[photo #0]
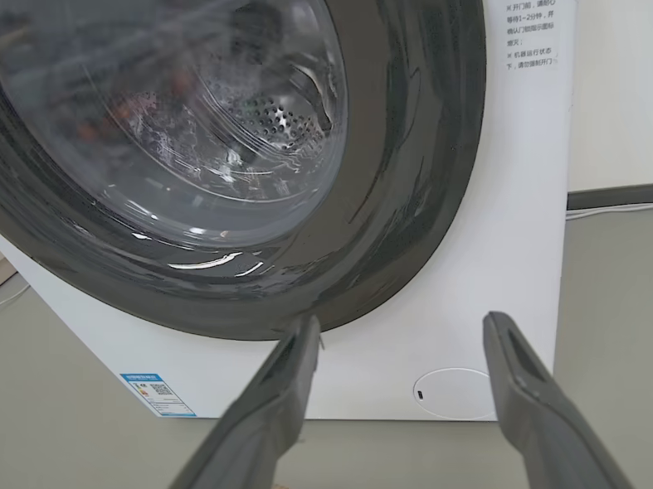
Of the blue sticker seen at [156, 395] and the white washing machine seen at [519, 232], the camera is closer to the white washing machine.
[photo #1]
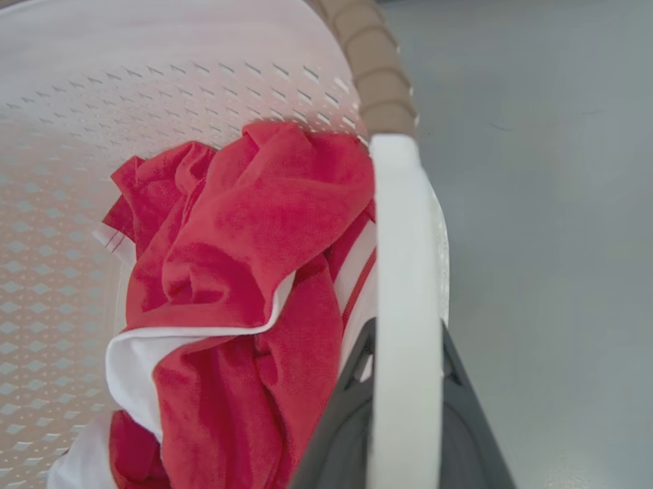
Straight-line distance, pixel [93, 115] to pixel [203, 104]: 62 mm.
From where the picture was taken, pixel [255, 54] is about 157 mm away.
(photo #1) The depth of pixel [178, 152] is 227 mm.
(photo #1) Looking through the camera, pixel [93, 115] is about 219 mm away.
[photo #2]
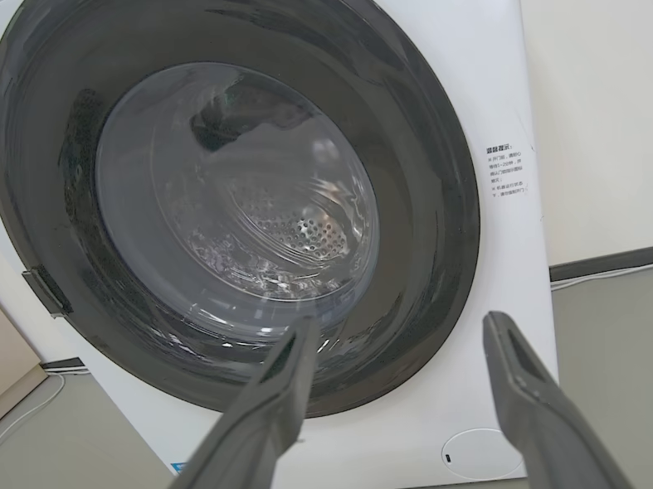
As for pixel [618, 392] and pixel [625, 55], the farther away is pixel [625, 55].
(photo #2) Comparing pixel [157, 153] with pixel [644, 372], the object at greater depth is pixel [644, 372].
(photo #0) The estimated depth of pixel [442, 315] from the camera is 413 mm.
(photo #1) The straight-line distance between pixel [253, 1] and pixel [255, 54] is 26 mm.
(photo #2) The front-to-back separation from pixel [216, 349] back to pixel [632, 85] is 241 mm.
